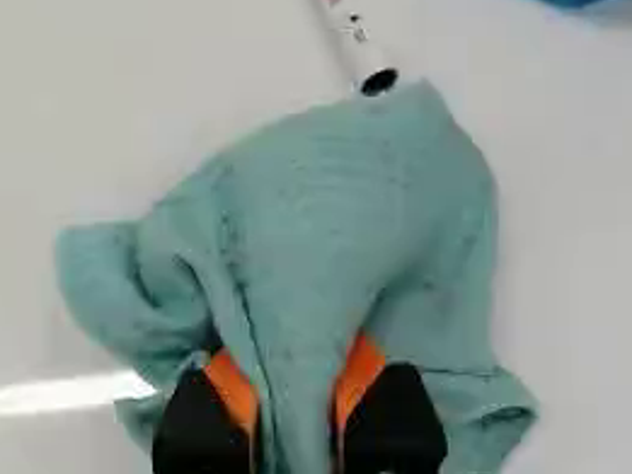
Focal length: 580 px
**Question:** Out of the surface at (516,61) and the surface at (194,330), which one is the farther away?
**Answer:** The surface at (516,61)

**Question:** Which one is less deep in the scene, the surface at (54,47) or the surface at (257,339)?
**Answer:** The surface at (257,339)

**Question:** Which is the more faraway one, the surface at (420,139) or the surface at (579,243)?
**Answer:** The surface at (579,243)

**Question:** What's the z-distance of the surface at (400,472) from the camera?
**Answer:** 12.1 cm

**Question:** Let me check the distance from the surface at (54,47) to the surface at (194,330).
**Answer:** 17.8 cm

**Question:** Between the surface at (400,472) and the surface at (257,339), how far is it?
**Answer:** 4.1 cm

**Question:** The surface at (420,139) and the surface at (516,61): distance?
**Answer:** 13.3 cm

